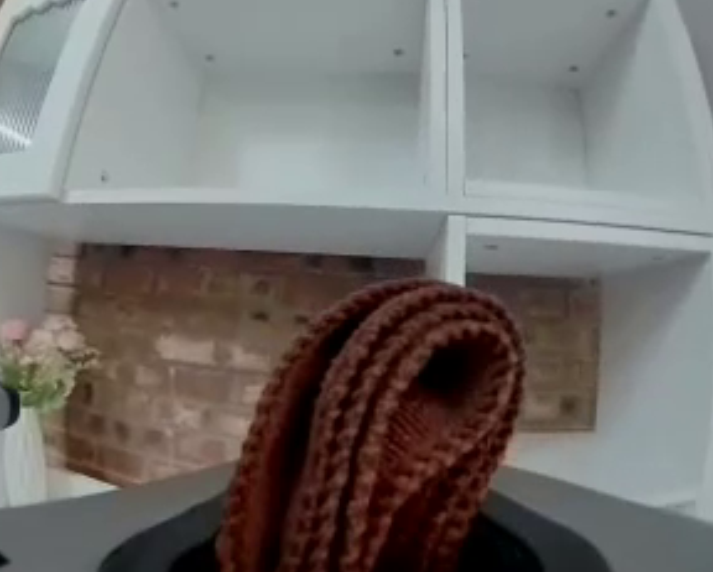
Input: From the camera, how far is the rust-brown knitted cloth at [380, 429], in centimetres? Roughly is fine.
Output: 6 cm
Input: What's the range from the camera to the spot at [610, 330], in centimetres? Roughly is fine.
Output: 47 cm
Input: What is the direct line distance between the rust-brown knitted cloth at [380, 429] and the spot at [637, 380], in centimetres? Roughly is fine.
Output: 50 cm
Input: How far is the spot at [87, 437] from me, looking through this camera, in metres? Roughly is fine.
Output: 0.65 m
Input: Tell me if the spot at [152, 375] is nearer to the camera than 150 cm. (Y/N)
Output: Y
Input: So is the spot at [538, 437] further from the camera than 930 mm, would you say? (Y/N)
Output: N
